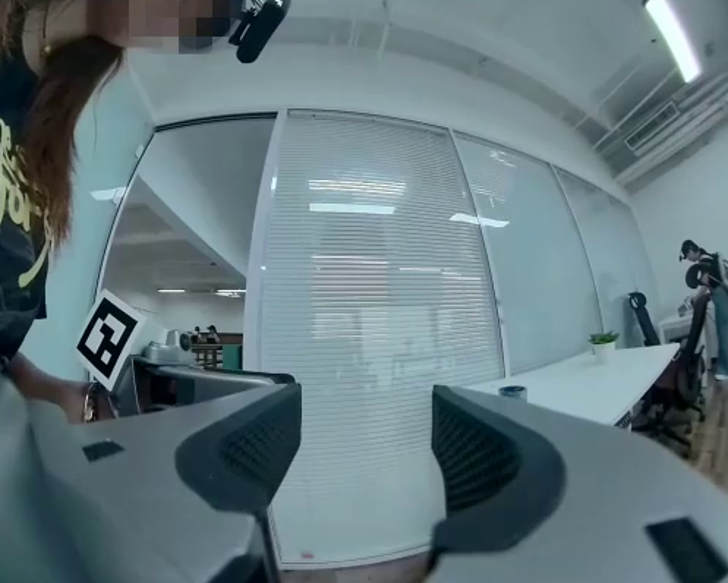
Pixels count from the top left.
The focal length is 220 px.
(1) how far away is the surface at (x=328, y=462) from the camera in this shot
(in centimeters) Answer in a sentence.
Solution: The camera sees the surface at (x=328, y=462) at a depth of 71.1 cm.
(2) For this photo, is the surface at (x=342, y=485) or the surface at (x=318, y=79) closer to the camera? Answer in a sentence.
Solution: Between the surface at (x=342, y=485) and the surface at (x=318, y=79), the one that comes first in depth is the surface at (x=342, y=485).
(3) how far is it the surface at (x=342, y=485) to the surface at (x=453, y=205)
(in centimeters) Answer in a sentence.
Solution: The distance from the surface at (x=342, y=485) to the surface at (x=453, y=205) is 140.7 cm.
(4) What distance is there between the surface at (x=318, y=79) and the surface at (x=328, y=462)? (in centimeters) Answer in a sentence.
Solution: The segment joining the surface at (x=318, y=79) and the surface at (x=328, y=462) has a length of 213.6 cm.
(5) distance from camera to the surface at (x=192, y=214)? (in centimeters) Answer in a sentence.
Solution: The distance between the lens and the surface at (x=192, y=214) is 178.1 cm.
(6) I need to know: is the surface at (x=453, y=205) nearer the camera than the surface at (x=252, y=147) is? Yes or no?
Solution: yes
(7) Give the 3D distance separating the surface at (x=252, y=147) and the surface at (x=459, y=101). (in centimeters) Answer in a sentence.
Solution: Taking depth into account, the surface at (x=252, y=147) and the surface at (x=459, y=101) are 166.0 cm apart.
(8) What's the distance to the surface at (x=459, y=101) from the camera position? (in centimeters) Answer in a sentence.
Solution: The distance between the camera and the surface at (x=459, y=101) comes out to 136.2 cm.
